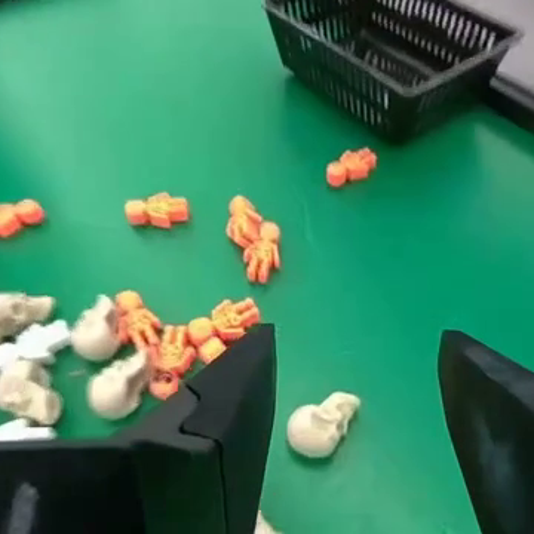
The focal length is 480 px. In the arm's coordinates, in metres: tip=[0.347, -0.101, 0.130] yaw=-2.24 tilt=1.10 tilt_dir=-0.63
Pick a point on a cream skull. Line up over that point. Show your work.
Cream skull: at (321, 423)
Spot straight below the gripper: (357, 494)
Offset right in the picture ≈ -0.013 m
Offset up in the picture ≈ 0.024 m
Picture right, in the arm's axes = (cos(yaw), sin(yaw)) = (cos(-2.24), sin(-2.24)) = (-0.620, -0.784)
Picture up, in the arm's axes = (-sin(yaw), cos(yaw)) = (0.784, -0.620)
Move = offset right × picture right + offset up × picture up = -0.013 × (-0.620, -0.784) + 0.024 × (0.784, -0.620) = (0.027, -0.005) m
Goal = tip + move = (0.347, -0.101) + (0.027, -0.005) = (0.374, -0.106) m
Length of the move = √(0.027² + (-0.005)²) = 0.027 m
Lined up before moving (within 0.02 m)? 0.027 ≥ 0.02, so no
